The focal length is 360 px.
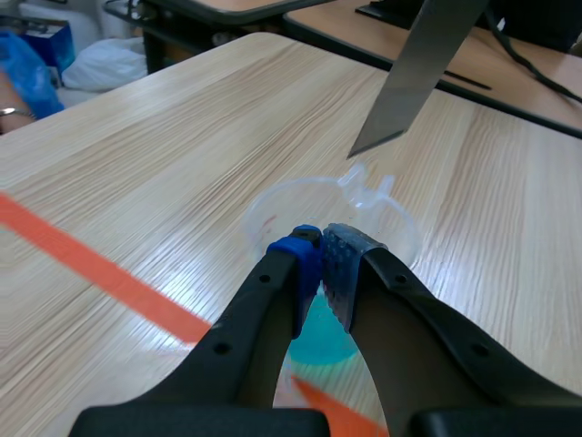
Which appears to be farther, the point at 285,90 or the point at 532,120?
the point at 532,120

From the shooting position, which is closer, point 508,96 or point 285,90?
point 285,90

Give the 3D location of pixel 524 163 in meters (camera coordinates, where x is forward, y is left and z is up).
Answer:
(0.453, -0.295, 0.080)

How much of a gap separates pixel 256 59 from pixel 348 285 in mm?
538

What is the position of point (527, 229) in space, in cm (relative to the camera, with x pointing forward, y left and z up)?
(36.0, -23.7, -0.4)

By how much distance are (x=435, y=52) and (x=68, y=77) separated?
7.151ft

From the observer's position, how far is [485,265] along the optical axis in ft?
1.034

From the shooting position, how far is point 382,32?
753 mm

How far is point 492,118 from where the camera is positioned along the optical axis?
1.755ft

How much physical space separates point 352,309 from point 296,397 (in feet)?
0.454

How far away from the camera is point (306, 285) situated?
4.25 inches

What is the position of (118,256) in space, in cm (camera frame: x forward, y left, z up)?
(26.7, 13.2, -2.3)

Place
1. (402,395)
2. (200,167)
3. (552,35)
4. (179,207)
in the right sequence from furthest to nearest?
1. (552,35)
2. (200,167)
3. (179,207)
4. (402,395)

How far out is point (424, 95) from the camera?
149 millimetres

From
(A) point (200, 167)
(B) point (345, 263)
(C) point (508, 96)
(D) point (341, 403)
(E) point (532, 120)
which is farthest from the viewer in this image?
(C) point (508, 96)

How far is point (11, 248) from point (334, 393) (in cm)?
25.1

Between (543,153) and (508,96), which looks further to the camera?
(508,96)

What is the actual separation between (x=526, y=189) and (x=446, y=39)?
14.00 inches

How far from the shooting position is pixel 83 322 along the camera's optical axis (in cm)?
22.8

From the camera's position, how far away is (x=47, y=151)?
1.112 ft

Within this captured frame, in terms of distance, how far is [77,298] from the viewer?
239 millimetres

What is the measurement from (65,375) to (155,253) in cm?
9.9

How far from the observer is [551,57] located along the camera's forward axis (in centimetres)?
80.5
